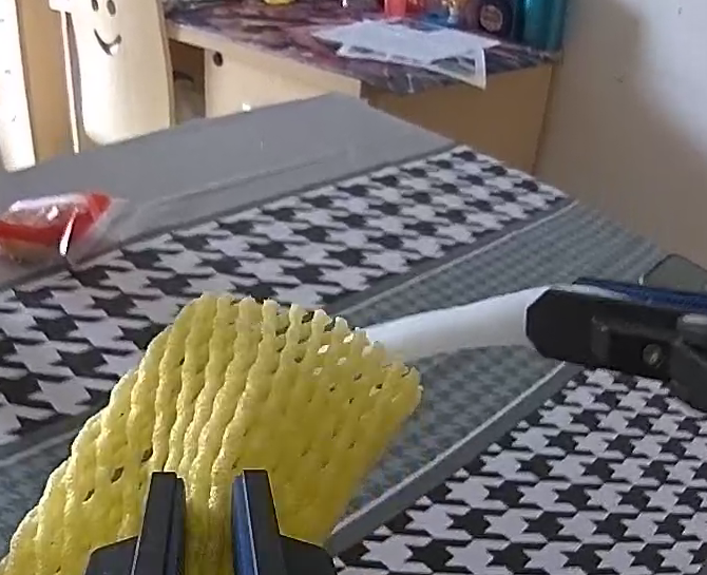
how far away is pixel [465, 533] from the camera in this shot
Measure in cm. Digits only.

24.7

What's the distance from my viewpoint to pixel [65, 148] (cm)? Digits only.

177.4

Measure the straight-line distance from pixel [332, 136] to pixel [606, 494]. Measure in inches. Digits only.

16.0

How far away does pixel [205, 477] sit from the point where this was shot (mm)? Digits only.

133

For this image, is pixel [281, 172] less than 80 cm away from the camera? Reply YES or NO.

YES

